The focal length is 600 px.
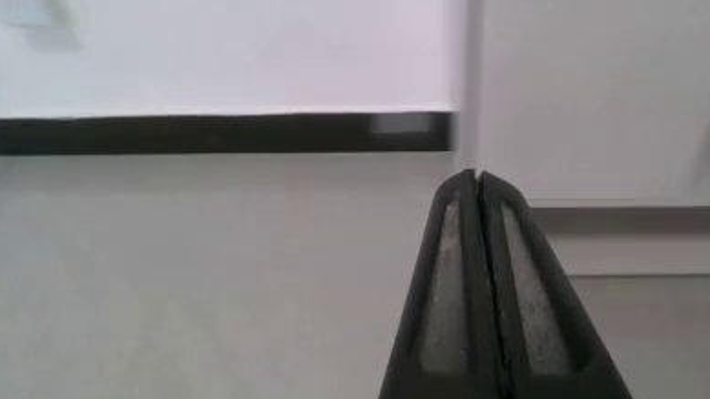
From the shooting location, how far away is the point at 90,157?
0.898 meters

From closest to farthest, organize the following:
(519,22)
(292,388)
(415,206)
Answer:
(519,22), (292,388), (415,206)

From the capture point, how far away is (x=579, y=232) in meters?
0.676

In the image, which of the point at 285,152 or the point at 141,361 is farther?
the point at 285,152

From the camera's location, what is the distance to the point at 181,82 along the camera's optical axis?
822mm

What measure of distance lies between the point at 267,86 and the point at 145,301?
31.3cm

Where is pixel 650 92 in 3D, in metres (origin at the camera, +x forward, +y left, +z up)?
(0.501, -0.263, 0.096)

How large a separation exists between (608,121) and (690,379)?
0.283 meters

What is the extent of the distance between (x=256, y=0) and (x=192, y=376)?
0.439 meters

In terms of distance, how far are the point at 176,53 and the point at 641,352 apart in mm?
666

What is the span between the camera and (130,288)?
2.393ft

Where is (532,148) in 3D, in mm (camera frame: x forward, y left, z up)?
(551, -169, 49)

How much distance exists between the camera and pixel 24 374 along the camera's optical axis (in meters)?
0.667

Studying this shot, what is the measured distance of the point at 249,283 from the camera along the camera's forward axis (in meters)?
0.715

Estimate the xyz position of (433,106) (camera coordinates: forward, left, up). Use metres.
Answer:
(0.807, -0.109, 0.127)

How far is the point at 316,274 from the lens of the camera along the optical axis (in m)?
0.715

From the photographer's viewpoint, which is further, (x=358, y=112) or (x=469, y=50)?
(x=358, y=112)

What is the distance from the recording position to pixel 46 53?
2.662 feet

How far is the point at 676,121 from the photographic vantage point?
1.701 feet

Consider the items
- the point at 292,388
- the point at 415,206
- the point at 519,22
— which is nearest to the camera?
the point at 519,22

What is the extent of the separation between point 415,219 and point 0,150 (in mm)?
610

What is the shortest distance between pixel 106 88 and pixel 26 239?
0.723 ft

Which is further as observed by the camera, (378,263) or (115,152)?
(115,152)
